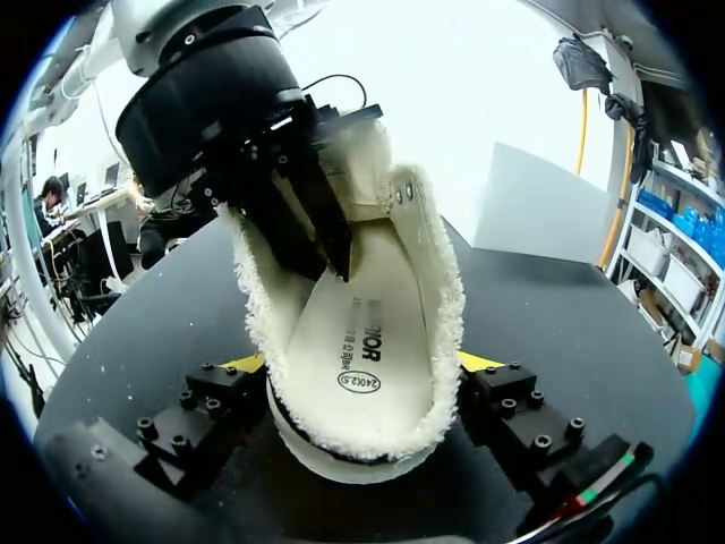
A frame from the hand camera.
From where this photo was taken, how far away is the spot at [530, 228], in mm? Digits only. 274
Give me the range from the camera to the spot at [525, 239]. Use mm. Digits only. 283
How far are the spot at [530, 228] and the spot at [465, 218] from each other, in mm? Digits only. 101
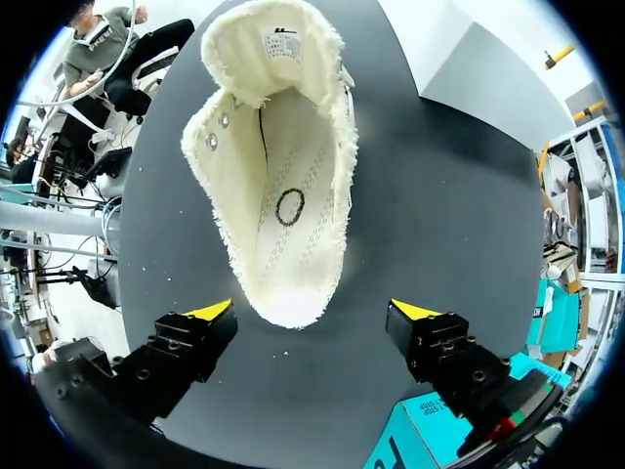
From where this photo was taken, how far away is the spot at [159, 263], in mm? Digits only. 177
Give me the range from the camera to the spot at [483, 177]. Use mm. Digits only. 191
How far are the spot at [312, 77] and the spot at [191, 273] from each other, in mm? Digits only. 197
